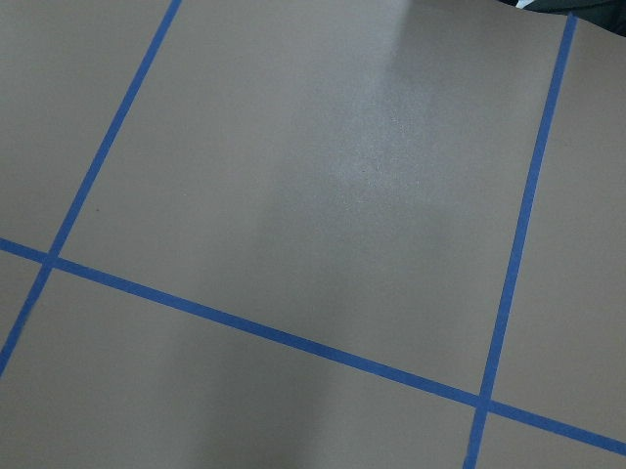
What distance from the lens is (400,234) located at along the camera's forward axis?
417 mm

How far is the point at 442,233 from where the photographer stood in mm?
417

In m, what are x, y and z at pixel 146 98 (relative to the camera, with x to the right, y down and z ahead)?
(-0.165, -0.134, 0.447)

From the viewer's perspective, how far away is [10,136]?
0.435 meters

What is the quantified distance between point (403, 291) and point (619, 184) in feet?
0.775

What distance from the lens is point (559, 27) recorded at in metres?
0.472

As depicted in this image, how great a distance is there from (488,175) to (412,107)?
0.099 m

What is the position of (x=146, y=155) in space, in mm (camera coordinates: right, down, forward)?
(-160, -74, 432)

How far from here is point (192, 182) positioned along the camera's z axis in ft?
1.400

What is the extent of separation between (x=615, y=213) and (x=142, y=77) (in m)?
0.477

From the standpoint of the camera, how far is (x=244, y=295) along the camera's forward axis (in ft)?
1.319

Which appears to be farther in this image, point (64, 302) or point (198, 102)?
point (198, 102)

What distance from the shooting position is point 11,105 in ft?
1.452

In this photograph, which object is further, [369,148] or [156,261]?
[369,148]

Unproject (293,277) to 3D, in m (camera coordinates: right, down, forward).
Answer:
(-0.017, 0.041, 0.406)

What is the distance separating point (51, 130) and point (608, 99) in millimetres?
553

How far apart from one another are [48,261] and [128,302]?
84 mm

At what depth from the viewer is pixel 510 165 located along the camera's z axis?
0.434 metres

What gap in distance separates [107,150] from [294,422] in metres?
0.305

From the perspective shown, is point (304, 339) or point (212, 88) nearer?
point (304, 339)

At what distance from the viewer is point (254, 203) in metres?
0.422
